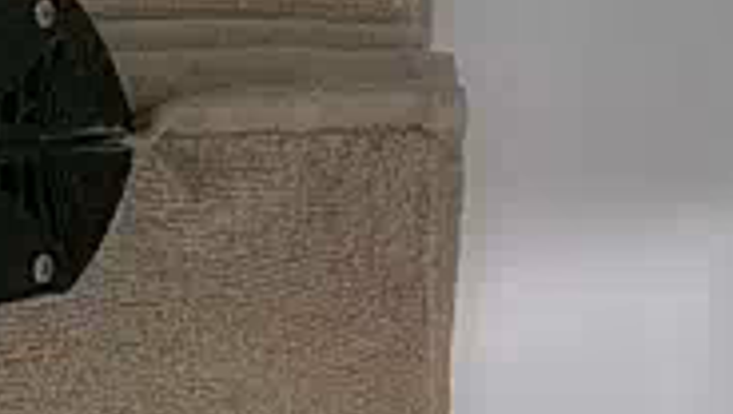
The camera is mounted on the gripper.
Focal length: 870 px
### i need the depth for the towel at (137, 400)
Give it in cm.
The towel at (137, 400) sits about 22.6 cm away.

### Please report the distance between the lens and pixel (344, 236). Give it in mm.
221 mm or so.

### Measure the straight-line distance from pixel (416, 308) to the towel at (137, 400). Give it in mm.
They're about 75 mm apart.

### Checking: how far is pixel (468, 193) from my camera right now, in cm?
Looks like 29.0 cm.

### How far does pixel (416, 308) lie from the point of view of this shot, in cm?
Roughly 23.5 cm.

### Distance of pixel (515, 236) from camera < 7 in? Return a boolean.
False

